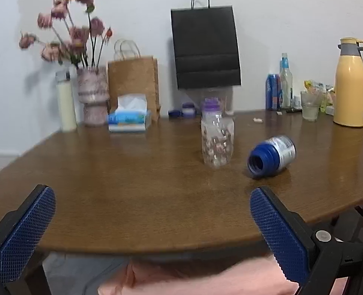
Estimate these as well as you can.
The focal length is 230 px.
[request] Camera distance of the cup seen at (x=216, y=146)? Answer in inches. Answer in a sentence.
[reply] From the viewpoint of this photo, the cup seen at (x=216, y=146) is 18.0 in away.
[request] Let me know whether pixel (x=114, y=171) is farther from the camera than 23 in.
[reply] no
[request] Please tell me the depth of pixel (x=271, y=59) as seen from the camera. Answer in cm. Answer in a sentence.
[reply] The z-distance from the camera to pixel (x=271, y=59) is 99.5 cm.
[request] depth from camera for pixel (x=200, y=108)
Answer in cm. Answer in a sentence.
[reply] The distance between the lens and pixel (x=200, y=108) is 103.0 cm.
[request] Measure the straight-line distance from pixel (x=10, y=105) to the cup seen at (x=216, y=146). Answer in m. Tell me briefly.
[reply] Straight-line distance, pixel (x=10, y=105) to the cup seen at (x=216, y=146): 1.059 m.
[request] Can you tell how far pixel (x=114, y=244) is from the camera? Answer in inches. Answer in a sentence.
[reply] The camera is separated from pixel (x=114, y=244) by 10.3 in.
